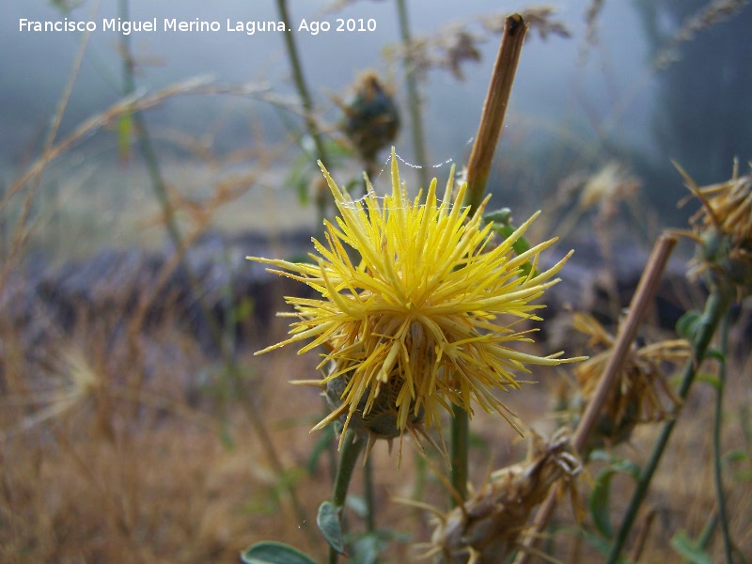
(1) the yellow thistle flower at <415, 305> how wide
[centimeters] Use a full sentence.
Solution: Width-wise, the yellow thistle flower at <415, 305> comes in at 4 cm.
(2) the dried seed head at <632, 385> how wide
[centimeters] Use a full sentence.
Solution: Width-wise, the dried seed head at <632, 385> comes in at 2 cm.
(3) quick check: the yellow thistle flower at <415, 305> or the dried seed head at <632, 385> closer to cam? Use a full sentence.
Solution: Between the dried seed head at <632, 385> and the yellow thistle flower at <415, 305>, the nearer to the camera turns out to be the yellow thistle flower.
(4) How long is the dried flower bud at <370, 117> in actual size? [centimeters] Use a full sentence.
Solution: In the real world, the longest dimension of the dried flower bud at <370, 117> is about 2 cm.
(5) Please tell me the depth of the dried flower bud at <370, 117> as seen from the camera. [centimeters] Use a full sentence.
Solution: The camera sees the dried flower bud at <370, 117> at a depth of 17 cm.
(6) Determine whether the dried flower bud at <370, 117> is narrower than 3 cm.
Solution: Yes
